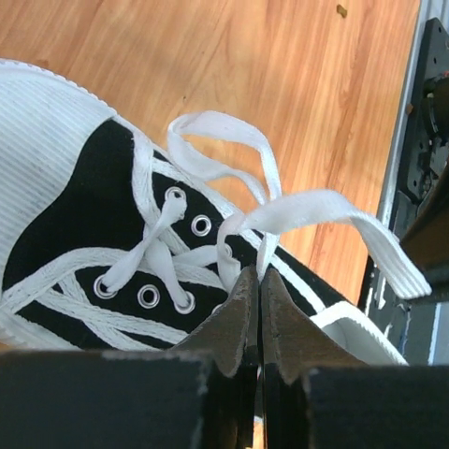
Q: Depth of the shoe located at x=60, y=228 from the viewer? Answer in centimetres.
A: About 13.7 cm
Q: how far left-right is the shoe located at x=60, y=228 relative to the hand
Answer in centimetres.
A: Left 6.8 cm
